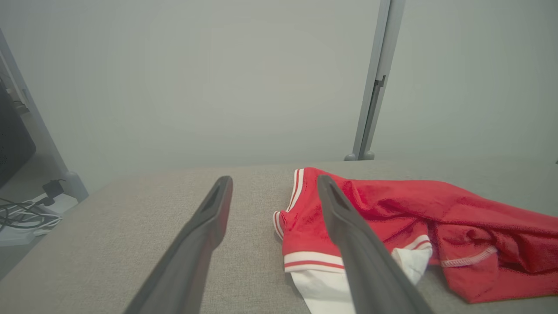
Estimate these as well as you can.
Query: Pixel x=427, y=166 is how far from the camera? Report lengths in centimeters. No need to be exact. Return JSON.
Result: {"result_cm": 44}
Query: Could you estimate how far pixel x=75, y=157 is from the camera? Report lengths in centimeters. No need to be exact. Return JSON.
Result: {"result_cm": 66}
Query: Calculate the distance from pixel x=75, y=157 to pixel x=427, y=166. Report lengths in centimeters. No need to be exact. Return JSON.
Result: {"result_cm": 99}
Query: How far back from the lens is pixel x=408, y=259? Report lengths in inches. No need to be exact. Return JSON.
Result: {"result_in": 7}
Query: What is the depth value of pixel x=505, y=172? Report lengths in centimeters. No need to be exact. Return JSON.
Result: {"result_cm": 42}
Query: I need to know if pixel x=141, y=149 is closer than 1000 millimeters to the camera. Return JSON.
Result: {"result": true}
